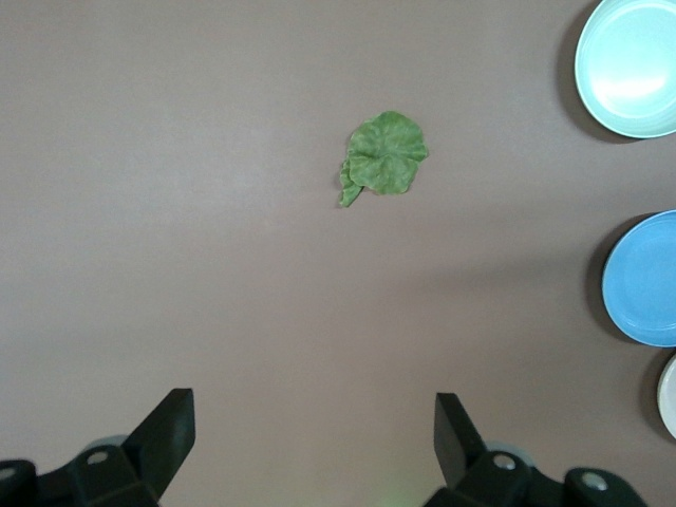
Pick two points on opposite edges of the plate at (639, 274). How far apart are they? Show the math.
Real size: about 16.1 cm
Edges: (639, 224), (639, 340)
Size in the image = 340 - 224 = 116 px
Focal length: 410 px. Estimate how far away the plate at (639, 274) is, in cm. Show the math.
Depth = focal length * real size / size in the image = 410 * 16.1 / 116 = 56.9 cm
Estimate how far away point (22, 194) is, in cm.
58.7
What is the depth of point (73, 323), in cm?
61.1
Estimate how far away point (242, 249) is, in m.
0.588
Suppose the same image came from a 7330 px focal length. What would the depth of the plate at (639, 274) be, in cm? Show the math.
Depth = focal length * real size / size in the image = 7330 * 16.1 / 116 = 1017.4 cm
